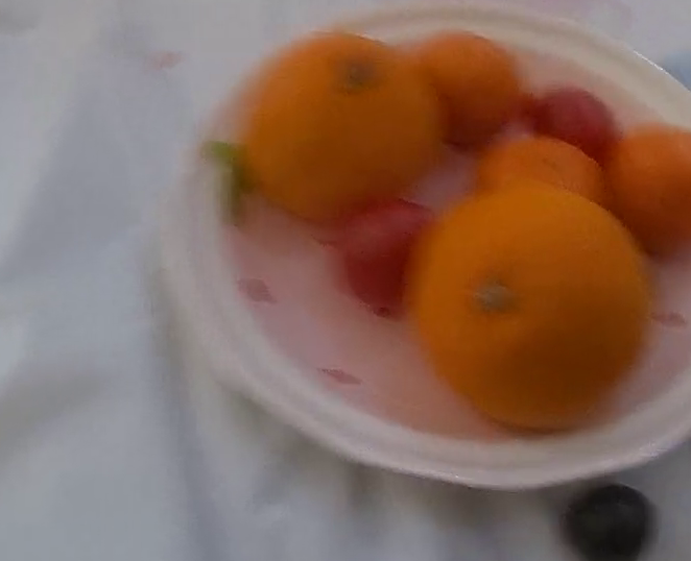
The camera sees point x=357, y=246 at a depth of 7.4 in.
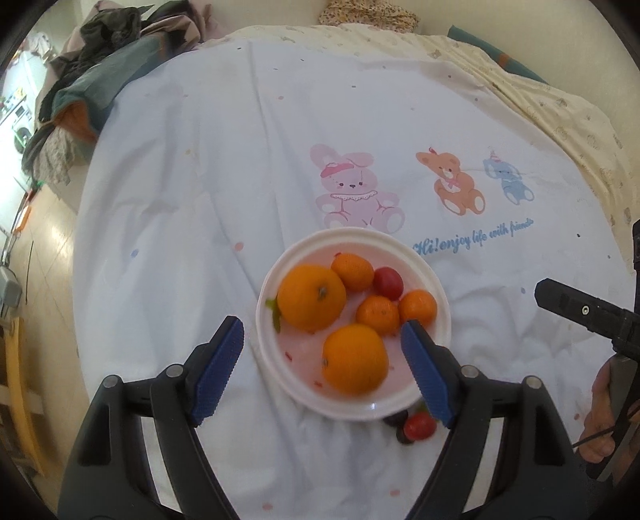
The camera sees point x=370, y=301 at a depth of 9.1 in.
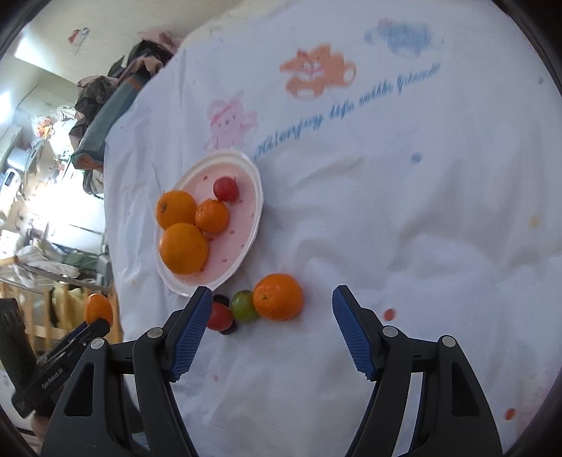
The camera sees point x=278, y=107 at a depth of 10.4 in.
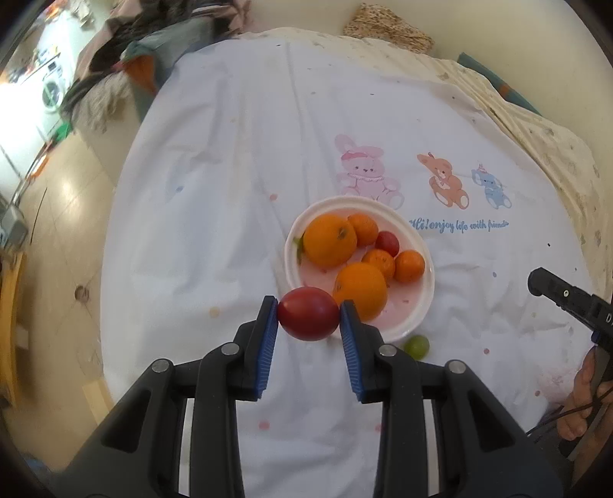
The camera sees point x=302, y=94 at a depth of 16.9 in.
